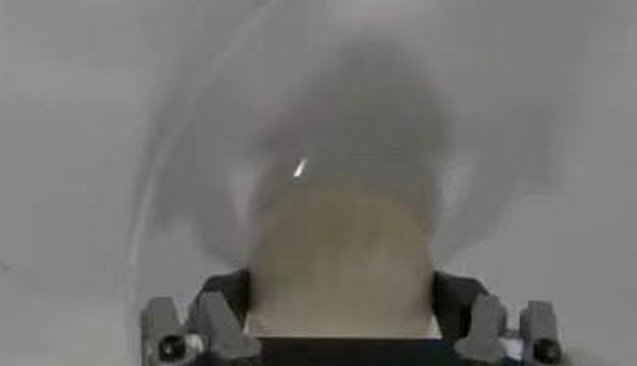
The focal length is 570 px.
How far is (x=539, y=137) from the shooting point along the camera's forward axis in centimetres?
24.1

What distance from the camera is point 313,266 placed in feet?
0.744

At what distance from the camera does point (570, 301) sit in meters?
0.251

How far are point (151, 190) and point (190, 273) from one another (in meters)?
0.039

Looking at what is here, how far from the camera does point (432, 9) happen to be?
0.229m

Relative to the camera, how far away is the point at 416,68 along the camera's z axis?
234 millimetres

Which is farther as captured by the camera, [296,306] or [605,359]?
[605,359]

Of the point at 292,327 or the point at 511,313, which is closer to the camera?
the point at 292,327

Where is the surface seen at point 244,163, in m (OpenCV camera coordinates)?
(-0.031, -0.008, 0.233)

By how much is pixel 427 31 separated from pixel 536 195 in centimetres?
8.5

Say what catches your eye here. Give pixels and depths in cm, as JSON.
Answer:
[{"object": "plate", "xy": [584, 90], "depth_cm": 23.8}]

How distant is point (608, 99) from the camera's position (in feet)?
0.785

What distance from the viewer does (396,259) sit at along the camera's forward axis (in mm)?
226

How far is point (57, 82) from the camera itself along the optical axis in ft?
0.782

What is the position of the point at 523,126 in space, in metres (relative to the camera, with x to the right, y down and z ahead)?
(0.087, -0.024, 0.240)

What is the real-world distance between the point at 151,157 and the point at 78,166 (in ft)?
0.103

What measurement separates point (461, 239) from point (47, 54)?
195 mm
